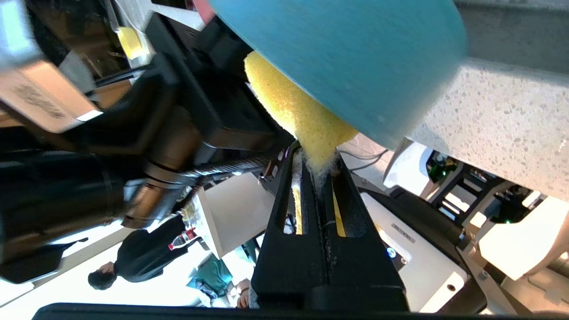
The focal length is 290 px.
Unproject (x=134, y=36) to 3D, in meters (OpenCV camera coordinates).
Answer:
(-0.552, -0.459, 1.044)

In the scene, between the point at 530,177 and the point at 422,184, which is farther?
the point at 422,184

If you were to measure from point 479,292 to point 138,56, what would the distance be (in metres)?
1.229

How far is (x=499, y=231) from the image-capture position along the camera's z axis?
91.2 centimetres

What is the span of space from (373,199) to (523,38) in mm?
287

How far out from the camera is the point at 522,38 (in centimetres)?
29.6

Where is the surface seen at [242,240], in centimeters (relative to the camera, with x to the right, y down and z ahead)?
(-27.3, 50.1, 181.0)

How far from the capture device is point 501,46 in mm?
284

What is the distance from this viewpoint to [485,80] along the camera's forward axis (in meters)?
0.259

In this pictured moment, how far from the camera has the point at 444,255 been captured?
1.367 feet

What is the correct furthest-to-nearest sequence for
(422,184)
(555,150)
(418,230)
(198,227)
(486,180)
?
(198,227), (422,184), (486,180), (418,230), (555,150)

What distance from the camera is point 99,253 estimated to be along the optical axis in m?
3.245

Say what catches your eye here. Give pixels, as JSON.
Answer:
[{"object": "yellow sponge", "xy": [293, 106]}, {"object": "teal bowl", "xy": [355, 58]}]

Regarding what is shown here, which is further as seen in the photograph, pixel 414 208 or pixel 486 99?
pixel 414 208

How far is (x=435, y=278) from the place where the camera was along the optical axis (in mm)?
386

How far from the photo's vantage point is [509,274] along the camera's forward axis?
3.072 feet

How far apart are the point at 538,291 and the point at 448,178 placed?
52.6cm

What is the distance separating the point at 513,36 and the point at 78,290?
12.682 feet
